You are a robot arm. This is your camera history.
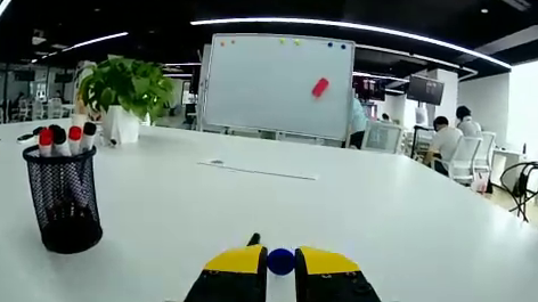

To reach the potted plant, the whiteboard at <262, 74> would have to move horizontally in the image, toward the left.
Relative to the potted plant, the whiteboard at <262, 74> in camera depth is farther.
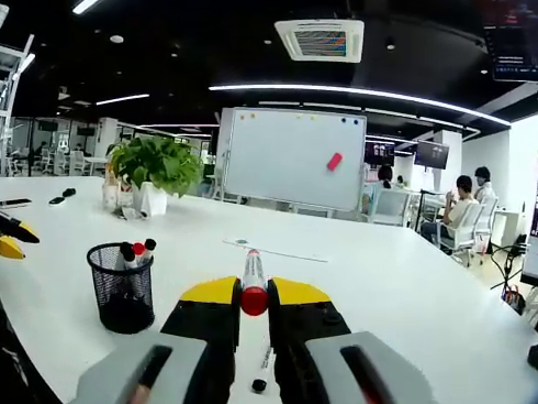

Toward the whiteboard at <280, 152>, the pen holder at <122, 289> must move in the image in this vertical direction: up.
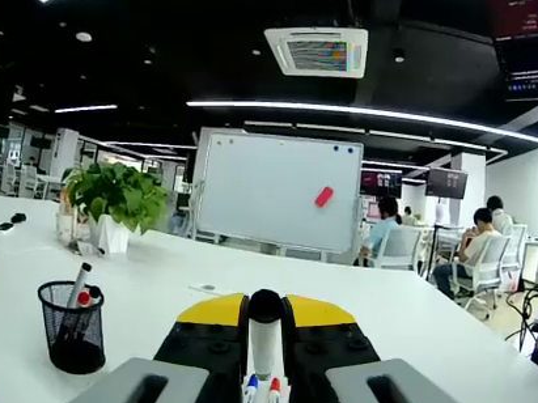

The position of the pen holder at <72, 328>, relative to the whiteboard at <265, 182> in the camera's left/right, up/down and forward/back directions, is 26.1 cm left, 11.5 cm down and 130.4 cm back.
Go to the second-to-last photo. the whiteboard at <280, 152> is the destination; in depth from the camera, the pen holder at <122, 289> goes farther
